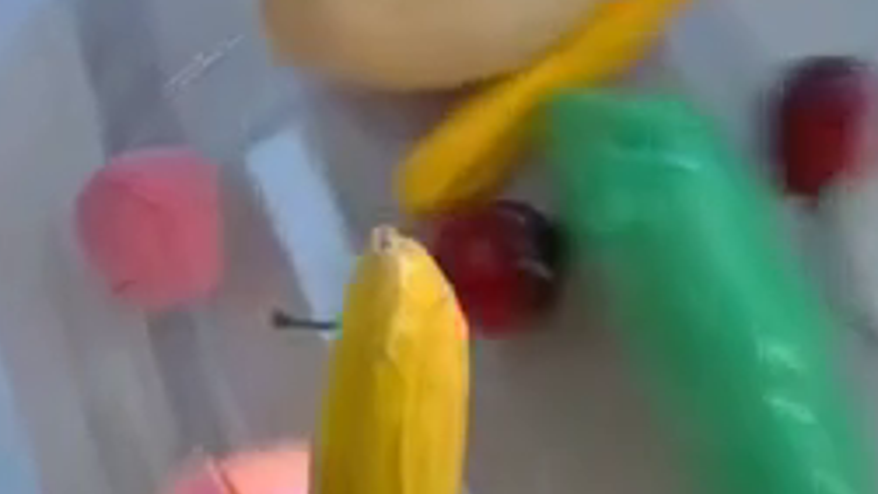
Q: For my lab report, what is the width of the pink ball at (145, 211) in m?
A: Best guess: 0.029 m.
